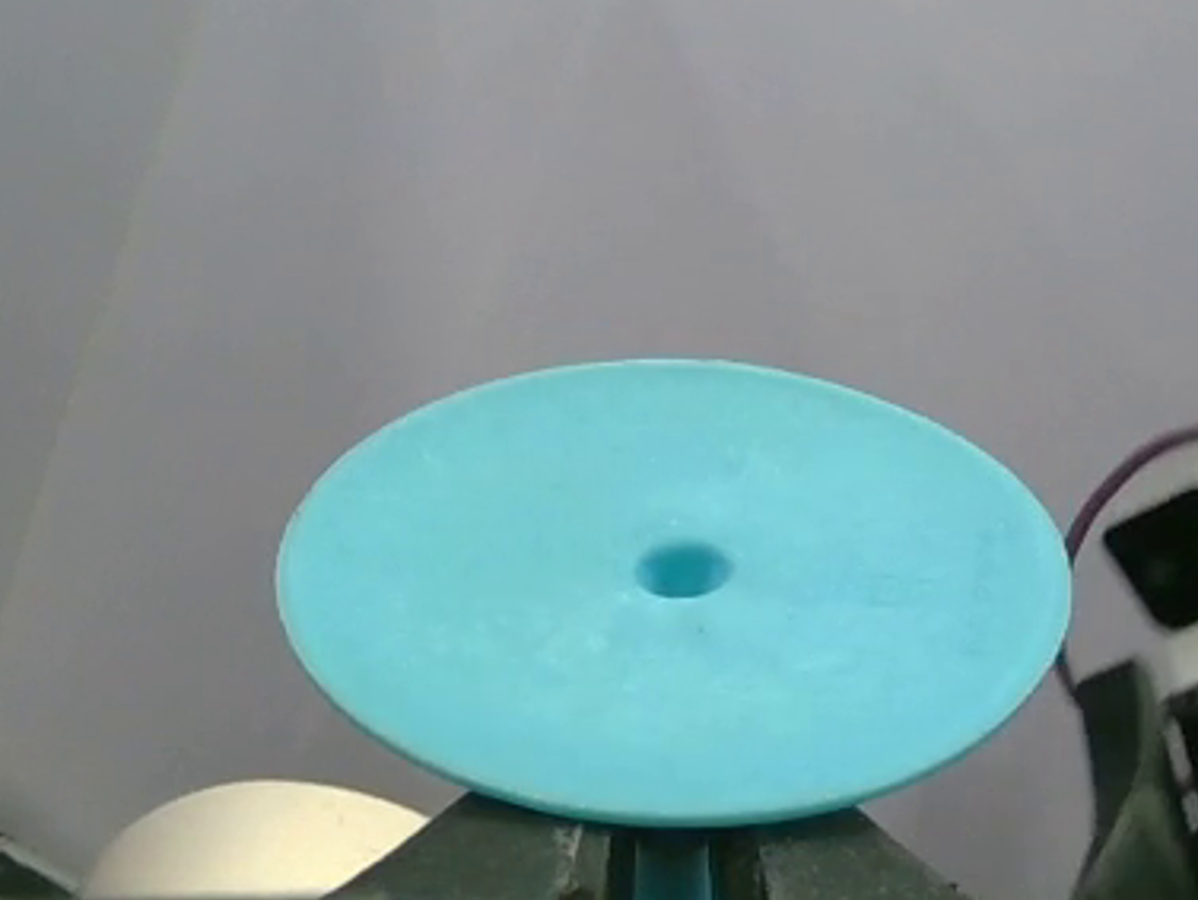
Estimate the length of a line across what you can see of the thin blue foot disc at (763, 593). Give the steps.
True span ≈ 7.0 cm
Edge pixels: (281, 593), (1066, 593)
Apparent span = 1066 - 281 = 785 px
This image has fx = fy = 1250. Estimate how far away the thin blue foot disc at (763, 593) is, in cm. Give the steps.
Depth = focal length × true span / apparent span = 1250 × 7.0 / 785 = 11.1 cm
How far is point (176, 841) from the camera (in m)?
0.565
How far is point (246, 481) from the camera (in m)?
0.814
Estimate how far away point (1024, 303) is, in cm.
68.3
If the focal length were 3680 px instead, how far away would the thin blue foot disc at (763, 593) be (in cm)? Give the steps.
Depth = focal length × true span / apparent span = 3680 × 7.0 / 785 = 32.8 cm
